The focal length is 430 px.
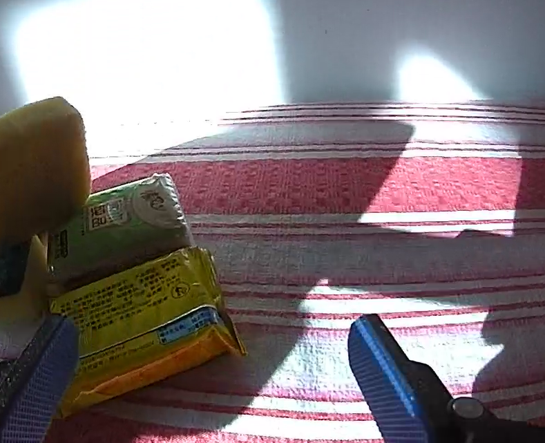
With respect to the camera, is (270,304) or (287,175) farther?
(287,175)

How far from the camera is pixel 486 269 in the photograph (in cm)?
20.8

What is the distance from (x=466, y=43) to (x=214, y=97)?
0.663ft

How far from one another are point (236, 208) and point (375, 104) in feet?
0.482

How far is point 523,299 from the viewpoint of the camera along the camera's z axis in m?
0.193

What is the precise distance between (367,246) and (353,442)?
0.108m

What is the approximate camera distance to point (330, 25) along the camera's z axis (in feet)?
0.903

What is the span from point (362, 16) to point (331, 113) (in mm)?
80

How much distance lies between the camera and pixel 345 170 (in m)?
0.278

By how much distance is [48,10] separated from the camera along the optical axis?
26.7 cm

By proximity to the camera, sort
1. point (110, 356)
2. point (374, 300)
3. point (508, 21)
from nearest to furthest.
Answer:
1. point (110, 356)
2. point (374, 300)
3. point (508, 21)

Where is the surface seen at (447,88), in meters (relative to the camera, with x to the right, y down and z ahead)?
(0.142, -0.103, 0.307)

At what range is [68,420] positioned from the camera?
158 millimetres

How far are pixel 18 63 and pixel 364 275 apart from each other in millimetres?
317

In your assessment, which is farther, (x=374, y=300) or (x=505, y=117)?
(x=505, y=117)

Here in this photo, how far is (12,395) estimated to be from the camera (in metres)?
0.074

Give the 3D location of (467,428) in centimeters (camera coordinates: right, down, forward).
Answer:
(4.2, 4.3, 7.5)

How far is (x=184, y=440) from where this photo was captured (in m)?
0.155

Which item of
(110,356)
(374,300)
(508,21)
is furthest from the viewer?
(508,21)

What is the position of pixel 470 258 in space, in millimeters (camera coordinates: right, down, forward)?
(109, 20, 214)

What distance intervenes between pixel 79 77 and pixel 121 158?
7.9 centimetres

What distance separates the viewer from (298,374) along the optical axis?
0.176 meters
